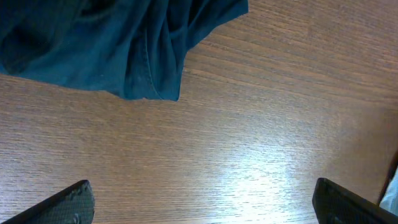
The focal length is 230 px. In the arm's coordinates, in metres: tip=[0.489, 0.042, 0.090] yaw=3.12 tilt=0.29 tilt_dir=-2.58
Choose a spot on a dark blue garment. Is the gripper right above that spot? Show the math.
Dark blue garment: pixel (85, 27)
Spot straight below the gripper: (175, 117)
Error right in the image ~ -0.049 m
Error up in the image ~ 0.067 m
Image right, in the arm's axes = (cos(yaw), sin(yaw)) = (cos(3.12), sin(3.12)) = (-1.000, 0.022)
Image up, in the arm's axes = (-sin(yaw), cos(yaw)) = (-0.022, -1.000)
Move = error right * image right + error up * image up = -0.049 * (-1.000, 0.022) + 0.067 * (-0.022, -1.000) = (0.048, -0.068) m
New position = tip + move = (0.489, 0.042) + (0.048, -0.068) = (0.537, -0.026) m
Length of the move = sqrt(0.048**2 + (-0.068)**2) = 0.083 m
Lined up (within 0.02 m)? 0.083 >= 0.02, so no
